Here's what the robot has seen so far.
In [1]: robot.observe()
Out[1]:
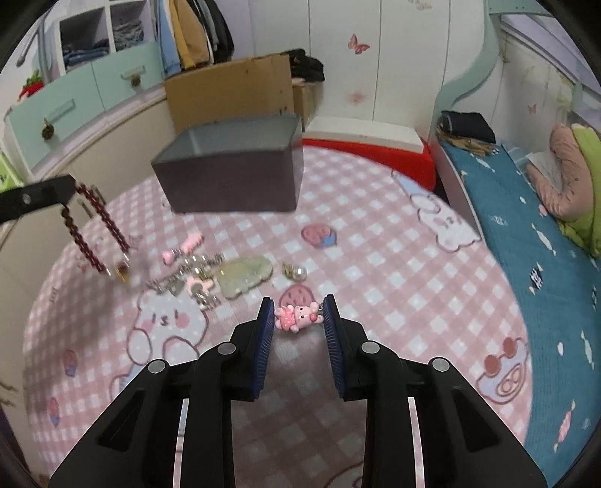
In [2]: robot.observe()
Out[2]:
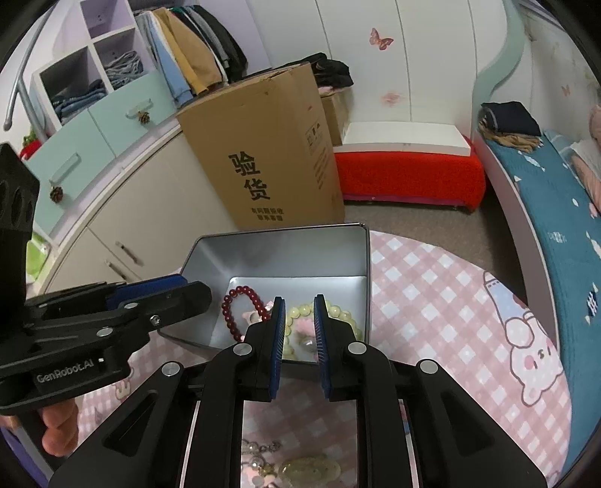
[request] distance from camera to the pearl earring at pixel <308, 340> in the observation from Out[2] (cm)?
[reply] 17.6 cm
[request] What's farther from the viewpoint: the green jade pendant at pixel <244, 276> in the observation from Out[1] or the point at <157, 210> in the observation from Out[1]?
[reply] the point at <157, 210> in the observation from Out[1]
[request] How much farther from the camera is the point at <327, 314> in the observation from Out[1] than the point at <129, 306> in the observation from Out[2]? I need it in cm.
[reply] 2.8 cm
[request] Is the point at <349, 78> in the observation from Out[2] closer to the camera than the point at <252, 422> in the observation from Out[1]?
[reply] no
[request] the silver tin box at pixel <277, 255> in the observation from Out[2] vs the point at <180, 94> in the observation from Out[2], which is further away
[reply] the point at <180, 94> in the observation from Out[2]
